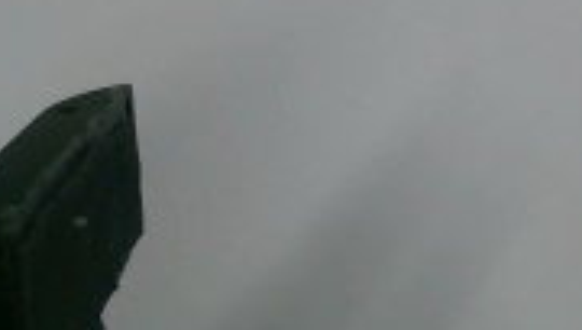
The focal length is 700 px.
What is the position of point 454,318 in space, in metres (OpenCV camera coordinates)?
(0.045, 0.042, 0.195)

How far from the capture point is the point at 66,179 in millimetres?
77

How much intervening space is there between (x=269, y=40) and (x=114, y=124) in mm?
144

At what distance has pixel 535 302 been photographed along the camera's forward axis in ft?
0.65

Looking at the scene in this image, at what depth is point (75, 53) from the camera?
0.22 metres

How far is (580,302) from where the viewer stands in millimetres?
199

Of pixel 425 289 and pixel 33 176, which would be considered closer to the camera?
pixel 33 176

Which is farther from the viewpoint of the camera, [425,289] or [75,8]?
[75,8]

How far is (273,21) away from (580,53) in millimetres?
106

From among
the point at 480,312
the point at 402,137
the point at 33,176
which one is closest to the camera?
the point at 33,176

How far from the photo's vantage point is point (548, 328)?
0.640ft

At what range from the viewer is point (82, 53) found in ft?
0.73

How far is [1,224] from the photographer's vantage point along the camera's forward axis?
0.07 m

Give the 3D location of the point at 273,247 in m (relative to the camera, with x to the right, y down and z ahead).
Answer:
(-0.005, 0.022, 0.201)

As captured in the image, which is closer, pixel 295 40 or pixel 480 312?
pixel 480 312

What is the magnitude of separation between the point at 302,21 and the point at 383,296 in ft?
0.31

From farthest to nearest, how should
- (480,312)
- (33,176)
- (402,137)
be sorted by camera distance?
1. (402,137)
2. (480,312)
3. (33,176)

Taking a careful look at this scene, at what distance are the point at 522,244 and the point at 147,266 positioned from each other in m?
0.11

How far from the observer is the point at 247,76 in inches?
8.76

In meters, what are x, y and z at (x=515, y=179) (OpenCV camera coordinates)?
(0.069, 0.004, 0.213)

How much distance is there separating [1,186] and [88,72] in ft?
0.50

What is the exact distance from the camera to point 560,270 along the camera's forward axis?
202 mm
